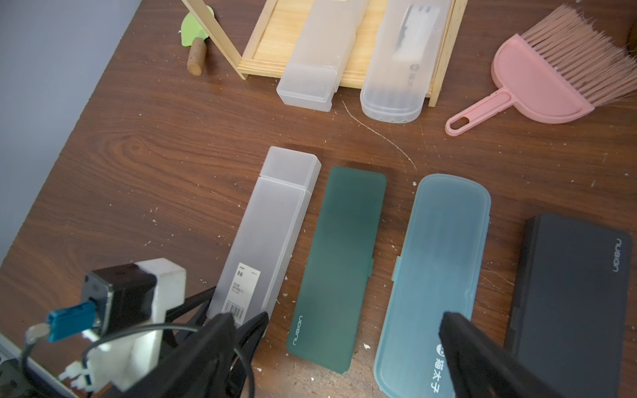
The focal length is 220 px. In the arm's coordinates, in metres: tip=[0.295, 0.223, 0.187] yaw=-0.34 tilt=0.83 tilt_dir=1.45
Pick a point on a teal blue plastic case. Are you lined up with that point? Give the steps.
Teal blue plastic case: at (436, 270)
Going straight down, the gripper lands at: (361, 301)
Gap right in the image: about 0.079 m
Gap up in the image: about 0.030 m
Image right, in the arm's axes = (cos(yaw), sin(yaw)) = (cos(-0.34), sin(-0.34)) = (0.943, -0.333)
Image up, in the arm's axes = (-sin(yaw), cos(yaw)) = (0.333, 0.943)
Move = gap right * image right + gap up * image up = 0.079 * (0.943, -0.333) + 0.030 * (0.333, 0.943) = (0.084, 0.002) m
Goal = tip + move = (0.295, 0.223) + (0.084, 0.002) = (0.379, 0.225) m
Distance to move = sqrt(0.084^2 + 0.002^2) = 0.084 m
Lined up (within 0.02 m)? 0.084 >= 0.02, so no
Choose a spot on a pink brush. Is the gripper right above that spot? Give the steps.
Pink brush: at (560, 71)
Going straight down, the gripper lands at: (361, 301)
Gap right in the image: about 0.248 m
Gap up in the image: about 0.244 m
Image right, in the arm's axes = (cos(yaw), sin(yaw)) = (cos(-0.34), sin(-0.34)) = (0.943, -0.333)
Image up, in the arm's axes = (-sin(yaw), cos(yaw)) = (0.333, 0.943)
Move = gap right * image right + gap up * image up = 0.248 * (0.943, -0.333) + 0.244 * (0.333, 0.943) = (0.315, 0.148) m
Goal = tip + move = (0.295, 0.223) + (0.315, 0.148) = (0.610, 0.371) m
Distance to move = sqrt(0.315^2 + 0.148^2) = 0.348 m
Lined up (within 0.02 m)? 0.348 >= 0.02, so no
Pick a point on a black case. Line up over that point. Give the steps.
Black case: at (565, 330)
Going straight down, the gripper lands at: (361, 301)
Gap right in the image: about 0.173 m
Gap up in the image: about -0.018 m
Image right, in the arm's axes = (cos(yaw), sin(yaw)) = (cos(-0.34), sin(-0.34)) = (0.943, -0.333)
Image up, in the arm's axes = (-sin(yaw), cos(yaw)) = (0.333, 0.943)
Move = gap right * image right + gap up * image up = 0.173 * (0.943, -0.333) + (-0.018) * (0.333, 0.943) = (0.157, -0.075) m
Goal = tip + move = (0.295, 0.223) + (0.157, -0.075) = (0.452, 0.148) m
Distance to move = sqrt(0.157^2 + (-0.075)^2) = 0.174 m
Lined up to begin with (within 0.02 m)? 0.174 >= 0.02, so no
